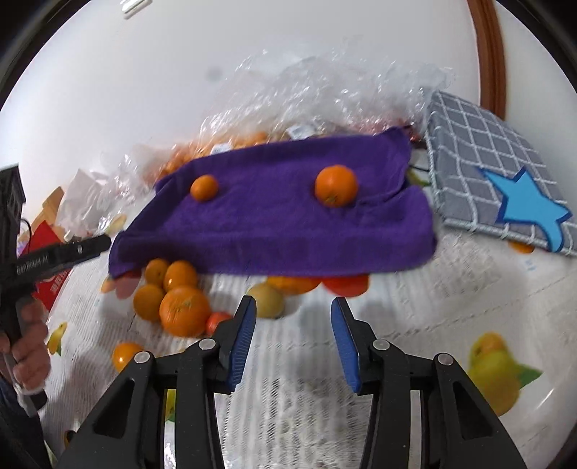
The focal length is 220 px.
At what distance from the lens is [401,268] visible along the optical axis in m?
0.163

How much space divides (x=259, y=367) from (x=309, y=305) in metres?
0.058

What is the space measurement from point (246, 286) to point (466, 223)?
208 millimetres

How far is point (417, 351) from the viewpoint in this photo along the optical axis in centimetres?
11.5

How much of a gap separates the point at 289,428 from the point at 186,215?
276 millimetres

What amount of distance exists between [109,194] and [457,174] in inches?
23.27

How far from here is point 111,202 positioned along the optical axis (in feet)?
1.093

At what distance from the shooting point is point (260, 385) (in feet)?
0.402

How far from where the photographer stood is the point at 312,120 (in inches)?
13.06

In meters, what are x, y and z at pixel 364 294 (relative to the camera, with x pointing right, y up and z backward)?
(0.053, -0.036, -0.157)

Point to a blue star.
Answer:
[505, 180]

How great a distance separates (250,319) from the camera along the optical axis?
0.105 m

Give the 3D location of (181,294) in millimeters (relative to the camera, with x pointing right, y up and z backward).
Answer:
(-82, -37, -148)

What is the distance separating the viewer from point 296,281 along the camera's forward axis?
0.178m

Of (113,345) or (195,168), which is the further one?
(195,168)

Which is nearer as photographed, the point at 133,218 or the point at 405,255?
the point at 405,255

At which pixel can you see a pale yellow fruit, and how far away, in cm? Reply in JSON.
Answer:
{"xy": [268, 300], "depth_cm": 14.8}

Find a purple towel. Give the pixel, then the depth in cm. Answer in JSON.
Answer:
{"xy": [284, 223], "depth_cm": 22.5}

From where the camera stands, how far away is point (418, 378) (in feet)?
0.201

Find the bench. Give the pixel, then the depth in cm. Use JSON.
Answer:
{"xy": [451, 288], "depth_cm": 13.8}

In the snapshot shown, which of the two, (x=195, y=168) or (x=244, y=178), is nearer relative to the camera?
(x=244, y=178)
